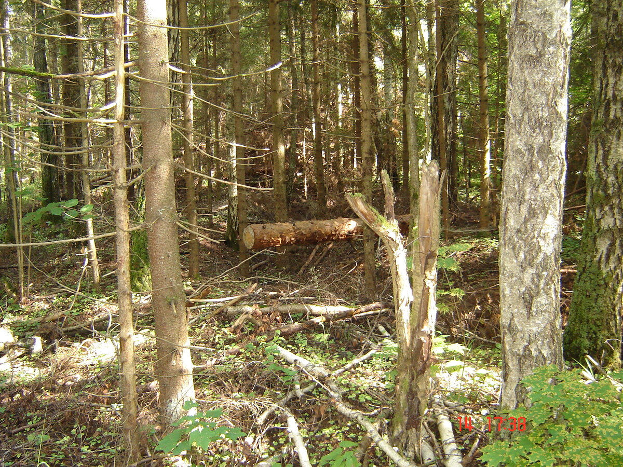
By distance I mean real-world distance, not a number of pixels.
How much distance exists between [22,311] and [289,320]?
5253 millimetres

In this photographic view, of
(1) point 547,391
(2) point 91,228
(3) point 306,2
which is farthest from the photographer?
(3) point 306,2

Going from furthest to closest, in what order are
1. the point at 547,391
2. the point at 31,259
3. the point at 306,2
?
the point at 306,2, the point at 31,259, the point at 547,391

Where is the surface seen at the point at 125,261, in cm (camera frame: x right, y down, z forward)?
(-171, 26, 363)

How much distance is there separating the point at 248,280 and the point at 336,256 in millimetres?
2317

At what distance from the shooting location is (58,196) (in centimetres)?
1284

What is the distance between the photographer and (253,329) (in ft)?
21.0

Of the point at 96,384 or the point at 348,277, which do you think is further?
the point at 348,277

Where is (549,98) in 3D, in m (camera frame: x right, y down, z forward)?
(1.88, -1.07, 3.13)

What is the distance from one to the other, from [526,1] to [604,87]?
2276 millimetres

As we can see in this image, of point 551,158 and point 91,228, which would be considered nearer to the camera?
point 551,158

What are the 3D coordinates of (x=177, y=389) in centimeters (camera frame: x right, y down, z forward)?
(-138, 161, 409)

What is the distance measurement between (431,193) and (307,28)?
1362cm

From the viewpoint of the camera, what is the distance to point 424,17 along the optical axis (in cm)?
884

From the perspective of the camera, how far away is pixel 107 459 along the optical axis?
3.84m

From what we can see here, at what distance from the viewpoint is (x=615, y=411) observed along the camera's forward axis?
9.15 ft

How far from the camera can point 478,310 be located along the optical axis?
6250mm

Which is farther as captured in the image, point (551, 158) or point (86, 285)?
point (86, 285)

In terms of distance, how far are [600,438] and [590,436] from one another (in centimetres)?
41

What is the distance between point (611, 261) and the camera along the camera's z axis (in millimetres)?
4648

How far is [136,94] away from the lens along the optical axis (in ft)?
41.9

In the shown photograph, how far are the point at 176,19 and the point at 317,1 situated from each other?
623cm

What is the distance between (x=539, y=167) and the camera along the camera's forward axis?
3172mm
